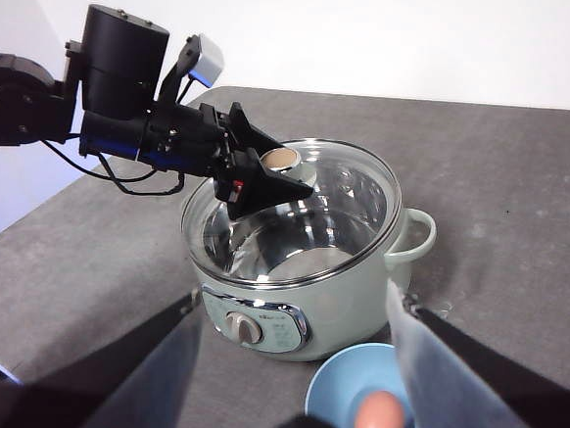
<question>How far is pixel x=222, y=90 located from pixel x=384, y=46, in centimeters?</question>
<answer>43.8 centimeters</answer>
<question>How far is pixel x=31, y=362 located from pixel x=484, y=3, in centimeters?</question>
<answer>81.6 centimeters</answer>
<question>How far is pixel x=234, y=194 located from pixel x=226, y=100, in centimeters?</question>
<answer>69.7 centimeters</answer>
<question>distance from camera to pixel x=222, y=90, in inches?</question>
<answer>43.3 inches</answer>
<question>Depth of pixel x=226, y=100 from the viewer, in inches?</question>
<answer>41.4 inches</answer>
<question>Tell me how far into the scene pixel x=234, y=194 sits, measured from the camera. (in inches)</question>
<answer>16.1 inches</answer>
